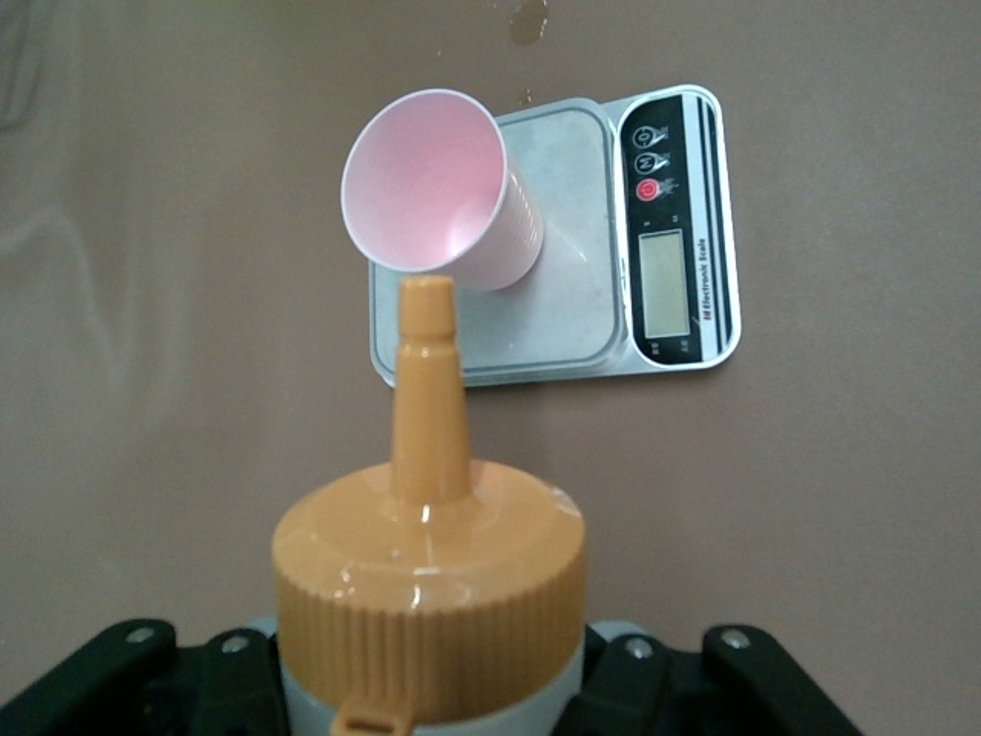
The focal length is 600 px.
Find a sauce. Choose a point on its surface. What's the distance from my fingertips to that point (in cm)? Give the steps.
Where the fingertips would meet: at (455, 586), depth ≈ 16.4 cm
Sauce: at (429, 592), depth ≈ 7.8 cm
Forward = object depth - fingertip depth = 7.8 - 16.4 = -8.6 cm
Right of the fingertips ≈ 0.2 cm
Down from the fingertips ≈ -3.0 cm
Total distance = sqrt(forward^2 + right^2 + down^2) = sqrt((-8.6)^2 + 0.2^2 + (-3.0)^2) = 9.1 cm
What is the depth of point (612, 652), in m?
0.105
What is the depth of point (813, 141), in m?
0.299
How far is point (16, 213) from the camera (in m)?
0.541
